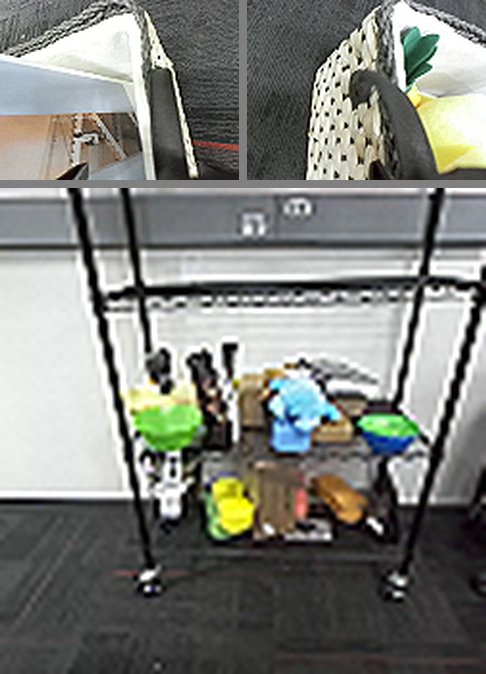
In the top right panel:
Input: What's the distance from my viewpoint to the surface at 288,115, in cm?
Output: 24.1
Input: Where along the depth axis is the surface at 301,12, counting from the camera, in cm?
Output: 29.9
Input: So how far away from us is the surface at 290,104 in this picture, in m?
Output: 0.247
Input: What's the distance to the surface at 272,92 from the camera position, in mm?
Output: 239
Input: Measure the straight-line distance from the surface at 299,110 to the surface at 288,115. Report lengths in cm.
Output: 1.8
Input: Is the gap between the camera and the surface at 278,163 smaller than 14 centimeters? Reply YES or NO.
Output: NO
